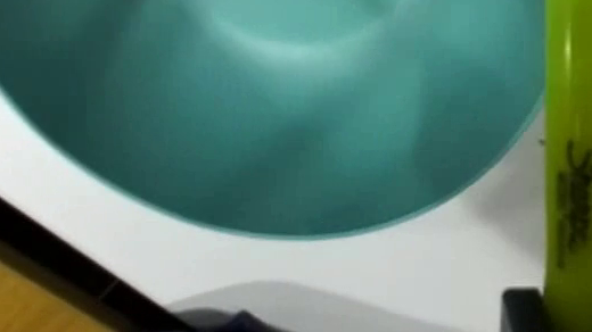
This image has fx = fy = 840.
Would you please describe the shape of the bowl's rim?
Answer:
Round and curved
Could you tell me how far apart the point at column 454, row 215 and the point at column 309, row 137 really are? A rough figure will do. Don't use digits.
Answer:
eight centimetres
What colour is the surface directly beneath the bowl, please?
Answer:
The surface beneath the bowl is white.
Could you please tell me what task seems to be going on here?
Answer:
It looks like a marker is being moved near a bowl, perhaps to be put in or taken out.
